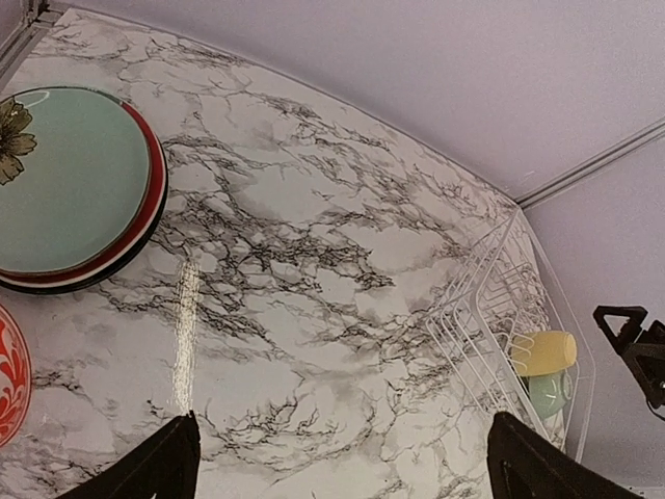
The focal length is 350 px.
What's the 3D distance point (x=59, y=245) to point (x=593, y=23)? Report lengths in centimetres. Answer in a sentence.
The real-world distance between point (x=59, y=245) and point (x=593, y=23) is approximately 78.5 centimeters.
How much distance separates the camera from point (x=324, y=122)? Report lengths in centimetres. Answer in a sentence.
In camera coordinates, point (x=324, y=122) has a depth of 52.0 centimeters.
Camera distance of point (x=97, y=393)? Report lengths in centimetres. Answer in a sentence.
Point (x=97, y=393) lies at roughly 22.9 centimeters from the camera.
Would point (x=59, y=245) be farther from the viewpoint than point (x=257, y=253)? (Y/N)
N
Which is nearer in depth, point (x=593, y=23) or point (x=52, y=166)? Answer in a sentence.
For point (x=593, y=23) versus point (x=52, y=166), closer to the camera is point (x=52, y=166).
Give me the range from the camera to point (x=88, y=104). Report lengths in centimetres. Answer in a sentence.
Looking through the camera, point (x=88, y=104) is about 26.5 centimeters away.
